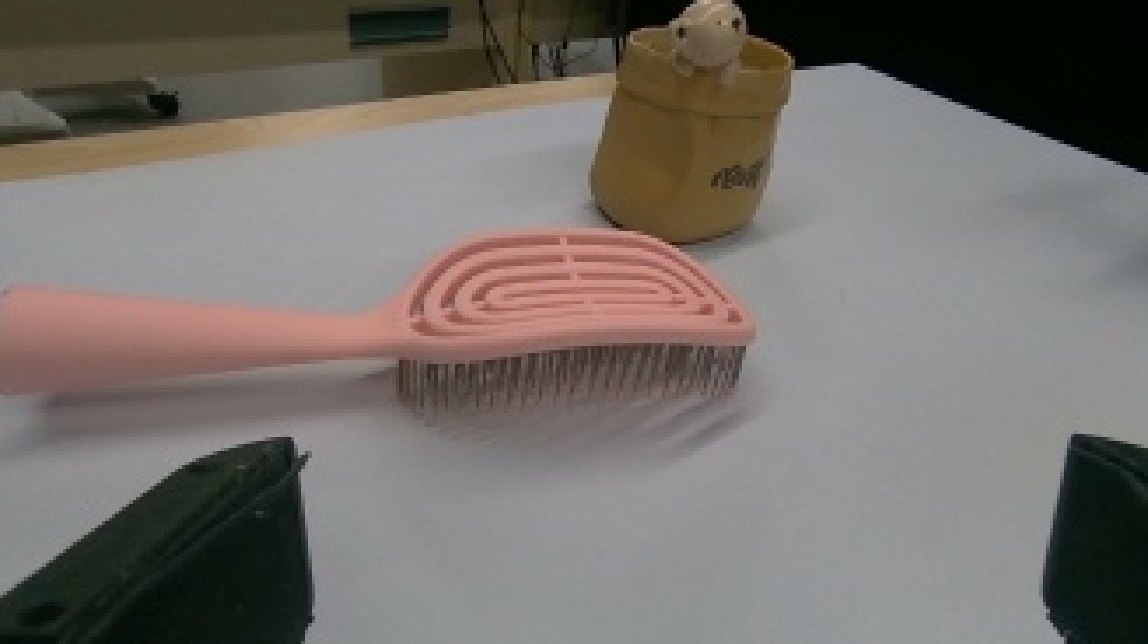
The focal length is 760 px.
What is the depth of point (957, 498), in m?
0.241
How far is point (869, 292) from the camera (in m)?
0.342
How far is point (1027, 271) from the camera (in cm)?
38.1
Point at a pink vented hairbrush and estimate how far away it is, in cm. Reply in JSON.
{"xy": [572, 313], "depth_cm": 22.8}
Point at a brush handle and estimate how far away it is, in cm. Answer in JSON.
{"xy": [78, 337], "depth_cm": 20.5}
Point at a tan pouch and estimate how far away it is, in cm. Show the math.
Location: (680, 173)
Opposite edges: (609, 114), (772, 154)
Apparent span = √((772 - 609)² + (154 - 114)²) = 168 px
Real span ≈ 7.6 cm
Depth = focal length · real span / apparent span = 760 · 7.6 / 168 = 34.4 cm
